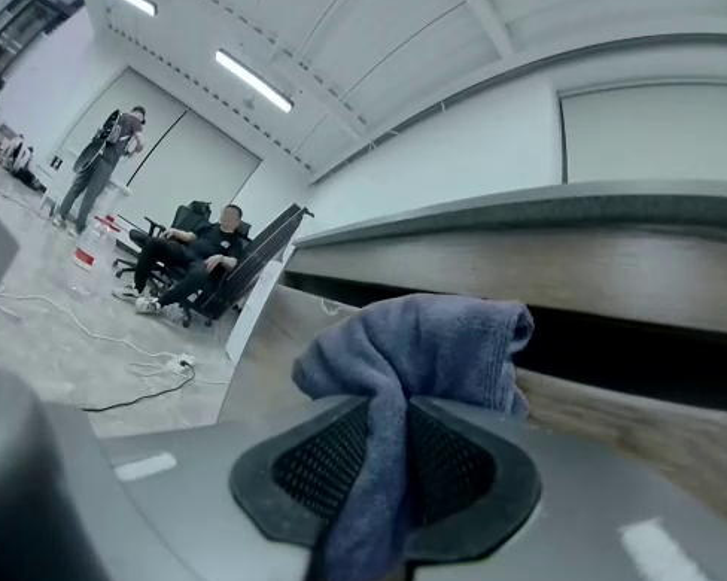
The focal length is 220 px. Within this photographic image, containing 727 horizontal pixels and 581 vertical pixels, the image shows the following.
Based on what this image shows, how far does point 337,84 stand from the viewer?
190.2cm

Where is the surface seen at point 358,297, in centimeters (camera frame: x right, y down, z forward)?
(-0.5, 0.7, 22.0)

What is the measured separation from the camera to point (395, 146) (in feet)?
6.141

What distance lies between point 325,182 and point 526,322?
3.601 meters

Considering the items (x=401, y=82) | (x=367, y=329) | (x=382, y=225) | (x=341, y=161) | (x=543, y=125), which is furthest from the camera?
(x=341, y=161)

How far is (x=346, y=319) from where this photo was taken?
0.122 meters

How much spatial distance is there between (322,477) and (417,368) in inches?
2.43

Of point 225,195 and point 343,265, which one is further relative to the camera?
point 225,195

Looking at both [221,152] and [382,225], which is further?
[221,152]

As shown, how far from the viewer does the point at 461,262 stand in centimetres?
12.7

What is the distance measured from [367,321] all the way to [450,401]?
56mm

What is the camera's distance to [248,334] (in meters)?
1.489

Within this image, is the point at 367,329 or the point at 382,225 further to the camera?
the point at 382,225

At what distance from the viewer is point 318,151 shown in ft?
10.127

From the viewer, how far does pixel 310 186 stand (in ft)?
12.199

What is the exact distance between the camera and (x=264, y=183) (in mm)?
3324

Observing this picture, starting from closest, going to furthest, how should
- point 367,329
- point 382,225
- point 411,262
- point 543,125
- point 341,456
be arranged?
point 341,456 → point 367,329 → point 411,262 → point 382,225 → point 543,125

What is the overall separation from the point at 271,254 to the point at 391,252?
8.374 feet

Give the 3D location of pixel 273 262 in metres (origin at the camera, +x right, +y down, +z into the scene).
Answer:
(-0.692, -0.209, 1.670)

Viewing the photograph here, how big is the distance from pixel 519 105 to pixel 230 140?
12.846 ft

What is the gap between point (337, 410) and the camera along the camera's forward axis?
0.086 metres

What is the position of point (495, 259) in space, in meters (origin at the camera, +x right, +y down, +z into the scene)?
(0.073, -0.017, 0.110)

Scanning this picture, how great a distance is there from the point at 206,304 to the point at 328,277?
2428 mm
